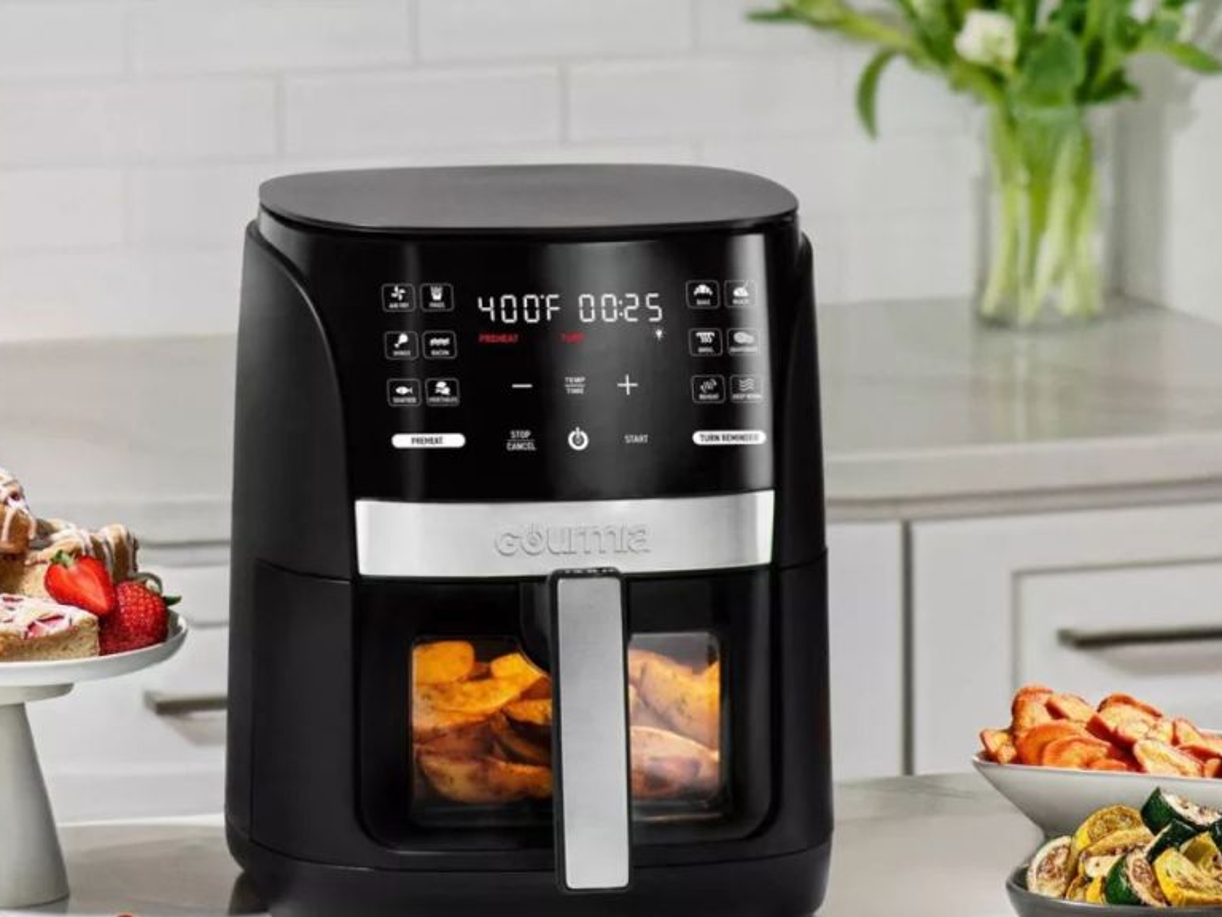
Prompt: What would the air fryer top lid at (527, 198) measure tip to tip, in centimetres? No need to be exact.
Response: 23 cm

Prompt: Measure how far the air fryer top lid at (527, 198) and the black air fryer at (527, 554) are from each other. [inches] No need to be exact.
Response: 6 in

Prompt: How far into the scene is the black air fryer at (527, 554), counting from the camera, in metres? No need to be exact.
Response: 1.70 m

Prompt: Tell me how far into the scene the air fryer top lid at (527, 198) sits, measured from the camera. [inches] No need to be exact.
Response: 69 in

